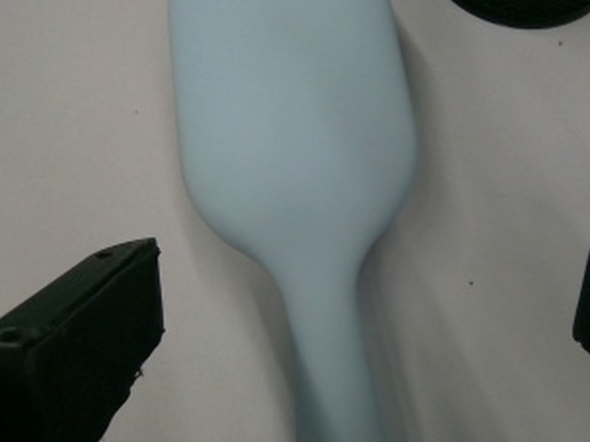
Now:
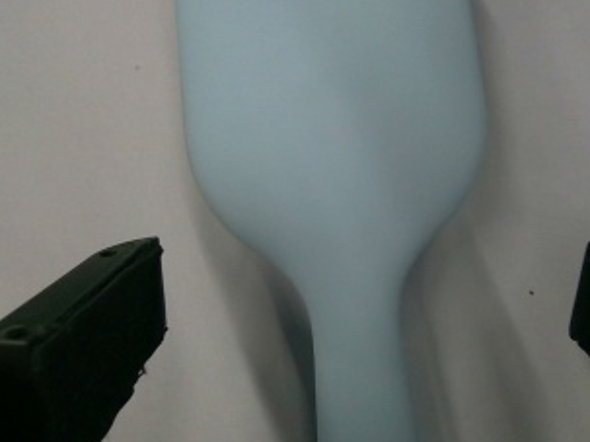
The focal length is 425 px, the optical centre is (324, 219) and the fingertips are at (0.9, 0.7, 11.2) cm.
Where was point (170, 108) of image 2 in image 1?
[165, 142]
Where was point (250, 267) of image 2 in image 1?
[232, 268]
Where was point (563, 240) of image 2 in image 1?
[500, 237]
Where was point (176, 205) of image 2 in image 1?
[170, 221]
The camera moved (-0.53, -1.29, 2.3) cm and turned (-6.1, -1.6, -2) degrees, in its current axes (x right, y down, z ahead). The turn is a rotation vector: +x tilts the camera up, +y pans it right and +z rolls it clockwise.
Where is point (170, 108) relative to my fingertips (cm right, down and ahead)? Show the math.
Same point in image 1: (165, 142)
Lens distortion: small
Corrected for the turn = (165, 142) rotated by (6.1, 1.6, 2) degrees = (178, 90)
Disparity in y = 90 - 108 = -18 px
Pixels from centre = 90 - 219 = -129 px
Depth = (focal length × move down - pixels from centre × move ahead) / disparity = (425 × (-1.29) - (-129) × 2.3) / (-18) = (-548.25 - (-296.7)) / (-18) = -251.55 / (-18) = 14.0 cm
Right of the camera = (x - centre x) × depth / focal length = (170 - 324) × 14.0 / 425 = -5.1 cm
Down from the camera = (y - centre y) × depth / focal length = (108 - 219) × 14.0 / 425 = -3.7 cm
From the fingertips = (right, down, depth) - fingertips = (-5.1, -3.7, 14.0) - (0.9, 0.7, 11.2) = (-6.0, -4.4, 2.8) cm
Would the fingertips close on that exact spot? no
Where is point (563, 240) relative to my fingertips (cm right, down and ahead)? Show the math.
Same point in image 1: (500, 237)
Lens distortion: small
Corrected for the turn = (500, 237) rotated by (6.1, 1.6, 2) degrees = (514, 198)
Disparity in x = 514 - 563 = -49 px
Pixels from centre = 514 - 324 = 190 px
Depth = (focal length × move right - pixels from centre × move ahead) / disparity = (425 × (-0.53) - 190 × 2.3) / (-49) = (-225.25 - 437) / (-49) = -662.25 / (-49) = 13.5 cm
Right of the camera = (x - centre x) × depth / focal length = (563 - 324) × 13.5 / 425 = 7.6 cm
Down from the camera = (y - centre y) × depth / focal length = (240 - 219) × 13.5 / 425 = 0.7 cm
From the fingertips = (right, down, depth) - fingertips = (7.6, 0.7, 13.5) - (0.9, 0.7, 11.2) = (6.7, 0.0, 2.3) cm
Would the fingertips close on that exact spot? no
